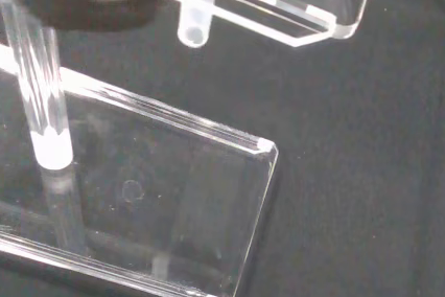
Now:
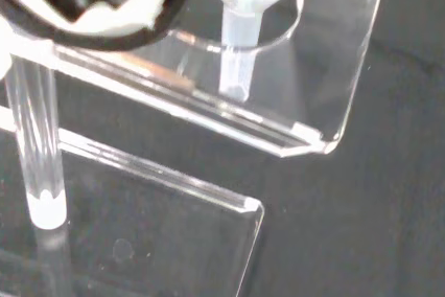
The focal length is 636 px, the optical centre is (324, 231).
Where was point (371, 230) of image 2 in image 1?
[390, 175]
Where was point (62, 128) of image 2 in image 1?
[63, 67]
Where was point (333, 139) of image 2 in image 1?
[351, 23]
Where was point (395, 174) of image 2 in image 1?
[415, 118]
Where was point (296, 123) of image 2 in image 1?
[309, 6]
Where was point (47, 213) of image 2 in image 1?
[52, 153]
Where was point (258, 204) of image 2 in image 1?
[272, 145]
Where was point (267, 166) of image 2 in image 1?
[280, 111]
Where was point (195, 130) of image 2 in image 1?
[206, 71]
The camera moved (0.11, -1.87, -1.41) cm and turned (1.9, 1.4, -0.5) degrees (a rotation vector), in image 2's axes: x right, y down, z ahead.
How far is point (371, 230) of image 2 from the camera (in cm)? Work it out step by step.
Match in image 1: (390, 175)
Lens distortion: small
Corrected for the turn = (390, 175) rotated by (-1.9, -1.4, 0.5) degrees = (375, 197)
Shift in y = 197 - 230 = -33 px
Pixels from centre = 197 - 231 = -34 px
Depth = (focal length * move down - pixels from centre * move ahead) / shift = (636 * (-1.87) - (-34) * (-1.41)) / (-33) = (-1189.32 - 47.94) / (-33) = -1237.26 / (-33) = 37.5 cm
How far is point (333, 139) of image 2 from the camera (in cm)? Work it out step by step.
Match in image 1: (351, 23)
Lens distortion: small
Corrected for the turn = (351, 23) rotated by (-1.9, -1.4, 0.5) degrees = (337, 46)
Shift in y = 46 - 139 = -93 px
Pixels from centre = 46 - 231 = -185 px
Depth = (focal length * move down - pixels from centre * move ahead) / shift = (636 * (-1.87) - (-185) * (-1.41)) / (-93) = (-1189.32 - 260.85) / (-93) = -1450.17 / (-93) = 15.6 cm
